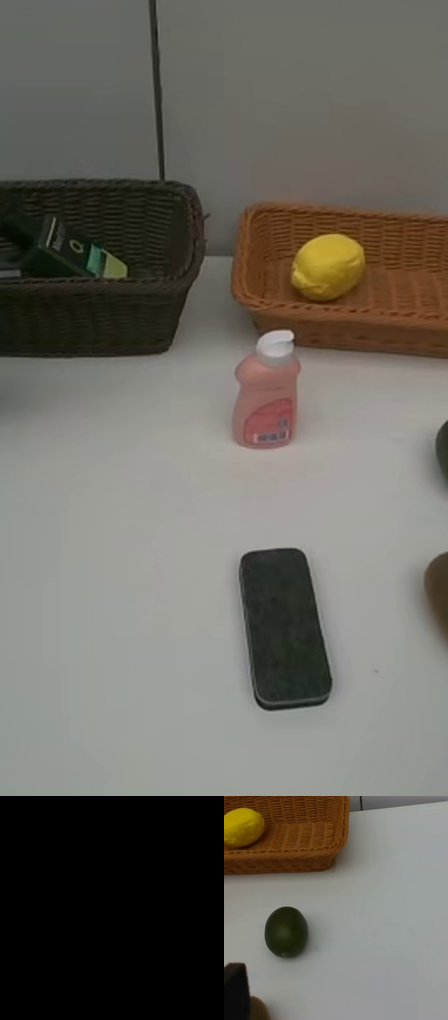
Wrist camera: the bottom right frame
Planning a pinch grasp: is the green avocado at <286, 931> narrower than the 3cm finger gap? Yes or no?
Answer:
No.
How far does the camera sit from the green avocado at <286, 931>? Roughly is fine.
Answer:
41cm.
